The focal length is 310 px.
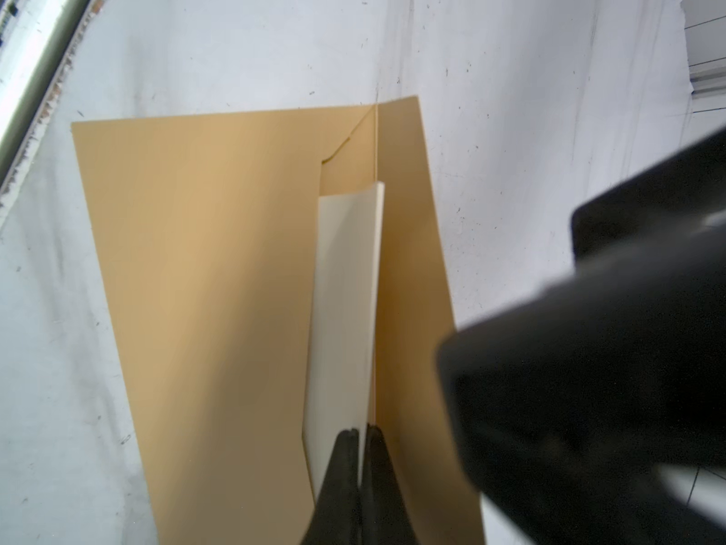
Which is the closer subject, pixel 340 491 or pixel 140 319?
pixel 340 491

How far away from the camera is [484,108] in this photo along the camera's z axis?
23.1 centimetres

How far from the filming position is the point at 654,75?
42.0cm

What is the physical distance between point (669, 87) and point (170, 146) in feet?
2.199

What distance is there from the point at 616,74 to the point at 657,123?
6.52 inches

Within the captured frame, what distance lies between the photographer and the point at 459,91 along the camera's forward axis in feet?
0.698

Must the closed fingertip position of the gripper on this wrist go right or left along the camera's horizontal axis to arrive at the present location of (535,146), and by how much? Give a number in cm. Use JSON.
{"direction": "right", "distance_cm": 15.9}

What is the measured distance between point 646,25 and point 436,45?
1.294ft

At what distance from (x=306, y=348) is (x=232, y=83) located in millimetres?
114

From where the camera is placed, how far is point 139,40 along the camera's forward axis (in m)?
0.113

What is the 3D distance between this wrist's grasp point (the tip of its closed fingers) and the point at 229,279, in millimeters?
87

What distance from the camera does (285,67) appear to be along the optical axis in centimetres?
14.2

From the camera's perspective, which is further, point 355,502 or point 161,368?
point 161,368

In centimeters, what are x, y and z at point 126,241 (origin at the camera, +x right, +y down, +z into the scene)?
(-9.3, -1.1, 12.0)

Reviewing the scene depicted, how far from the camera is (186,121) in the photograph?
12.3 cm

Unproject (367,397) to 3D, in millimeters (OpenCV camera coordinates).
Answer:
(1, 33, 86)

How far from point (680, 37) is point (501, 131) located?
481 millimetres

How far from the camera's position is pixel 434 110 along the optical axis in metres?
0.203

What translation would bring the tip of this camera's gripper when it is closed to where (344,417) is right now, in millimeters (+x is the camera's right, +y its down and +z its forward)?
(-6, -7, 4)

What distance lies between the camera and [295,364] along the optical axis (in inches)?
5.74

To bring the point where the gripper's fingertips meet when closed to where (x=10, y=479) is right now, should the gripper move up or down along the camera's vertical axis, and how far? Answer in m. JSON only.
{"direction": "down", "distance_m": 0.022}

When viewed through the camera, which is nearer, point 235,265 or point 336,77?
point 235,265

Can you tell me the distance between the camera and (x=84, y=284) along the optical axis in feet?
0.379

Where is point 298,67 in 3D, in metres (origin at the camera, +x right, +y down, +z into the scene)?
(-0.031, -0.091, 0.146)

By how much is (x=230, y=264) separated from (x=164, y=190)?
0.122 feet
